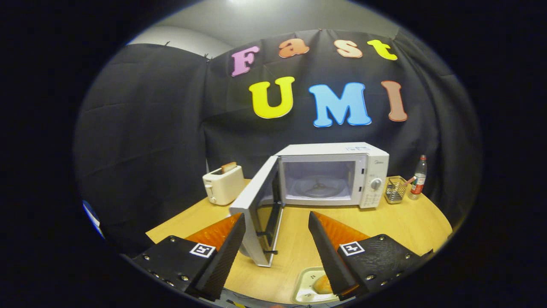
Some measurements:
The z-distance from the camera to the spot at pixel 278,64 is seventy-three centimetres.
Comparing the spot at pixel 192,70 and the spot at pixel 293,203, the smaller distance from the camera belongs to the spot at pixel 293,203.
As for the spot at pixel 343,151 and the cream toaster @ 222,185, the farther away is the cream toaster @ 222,185.
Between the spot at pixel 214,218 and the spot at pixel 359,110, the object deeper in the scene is the spot at pixel 359,110.
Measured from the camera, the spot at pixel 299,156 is forty-four centimetres away.
